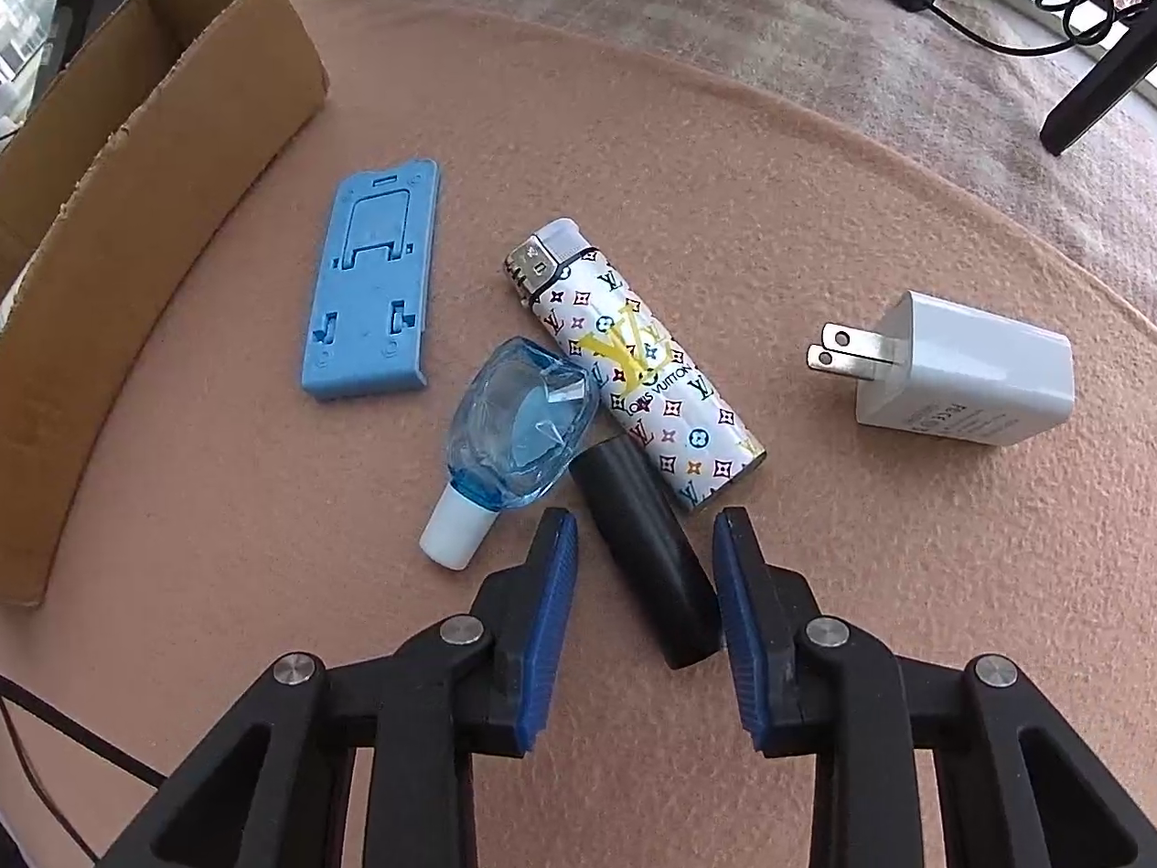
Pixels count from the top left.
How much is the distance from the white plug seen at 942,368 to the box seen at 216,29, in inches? It's about 9 in.
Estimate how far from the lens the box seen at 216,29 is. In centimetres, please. The depth is 11 cm.
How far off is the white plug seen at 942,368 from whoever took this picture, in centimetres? It's roughly 10 cm from the lens.
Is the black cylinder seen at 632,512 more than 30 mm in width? no
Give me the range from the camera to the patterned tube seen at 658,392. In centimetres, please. Depth: 13 cm.
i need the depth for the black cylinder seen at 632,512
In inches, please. I'd say 5 in.
